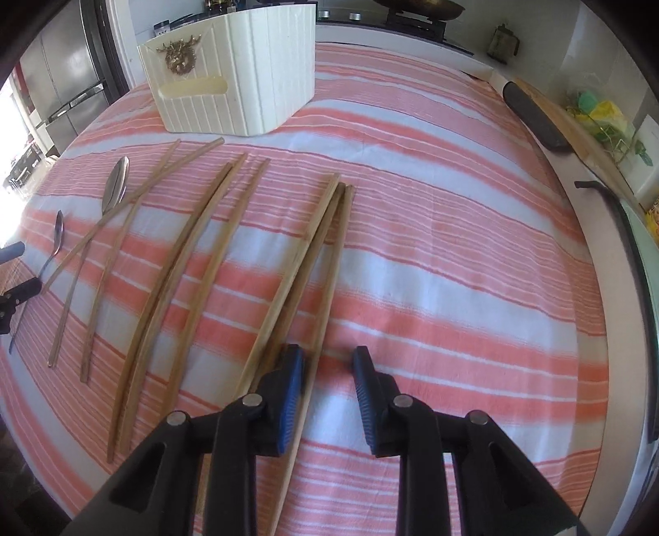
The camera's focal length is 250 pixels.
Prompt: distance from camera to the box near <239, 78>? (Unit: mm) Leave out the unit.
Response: 136

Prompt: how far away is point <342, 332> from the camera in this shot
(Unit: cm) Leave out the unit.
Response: 12.6

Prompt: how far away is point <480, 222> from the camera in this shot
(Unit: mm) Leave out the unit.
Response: 162

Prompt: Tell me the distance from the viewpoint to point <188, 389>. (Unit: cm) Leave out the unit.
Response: 10.9

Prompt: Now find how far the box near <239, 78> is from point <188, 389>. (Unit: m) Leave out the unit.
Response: 0.212

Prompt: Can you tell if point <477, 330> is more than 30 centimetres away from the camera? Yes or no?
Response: no

